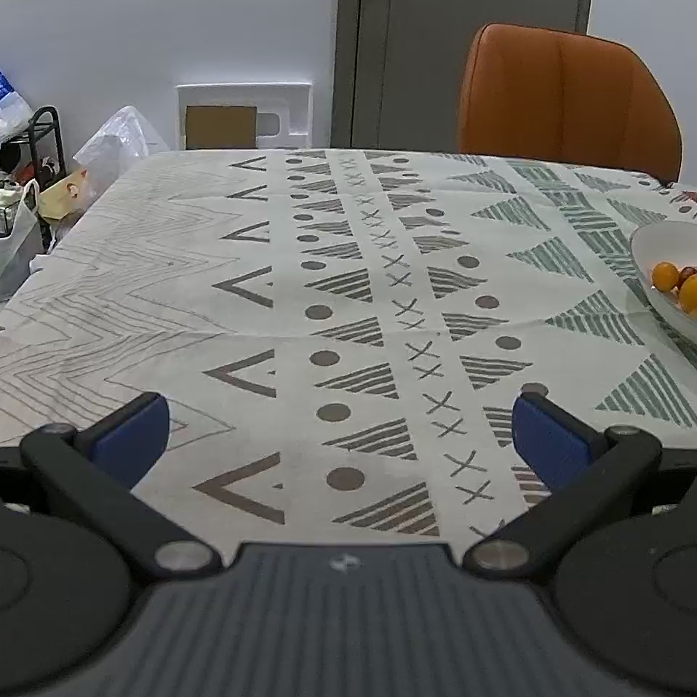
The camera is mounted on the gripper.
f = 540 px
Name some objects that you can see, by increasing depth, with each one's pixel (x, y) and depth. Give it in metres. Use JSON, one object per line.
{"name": "orange fruit", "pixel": [665, 276], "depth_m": 0.395}
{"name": "brown leather chair", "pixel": [541, 94], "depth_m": 0.864}
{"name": "white plastic bag", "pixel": [127, 137], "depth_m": 1.561}

